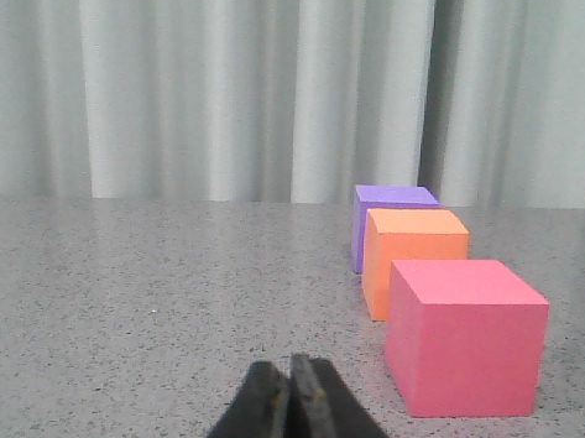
Quick check: width of the red-pink cube at column 466, row 321 (cm)? 8.1cm.
please estimate depth for the purple cube at column 392, row 197
Give it in cm. 48.6cm.
Who is nearer to the camera, the red-pink cube at column 466, row 321 or the orange cube at column 398, row 233? The red-pink cube.
Give me the direct distance from the purple cube at column 392, row 197 to the red-pink cube at column 466, row 321. Give it in cm. 21.8cm.
